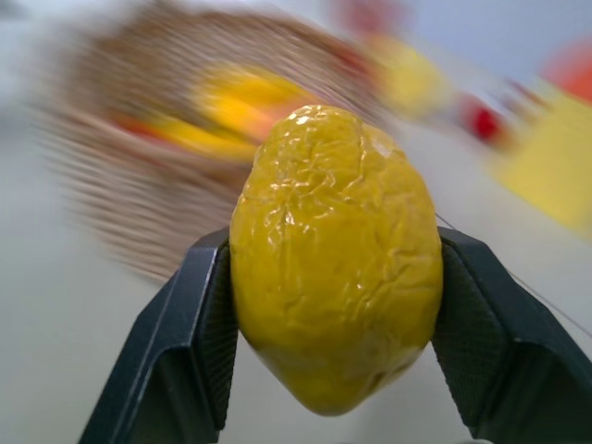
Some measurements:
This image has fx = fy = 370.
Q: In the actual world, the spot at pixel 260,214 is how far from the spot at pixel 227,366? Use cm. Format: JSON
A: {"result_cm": 3.1}
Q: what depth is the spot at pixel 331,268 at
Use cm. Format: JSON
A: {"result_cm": 6.6}
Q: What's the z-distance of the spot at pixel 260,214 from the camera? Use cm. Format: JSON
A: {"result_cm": 7.4}
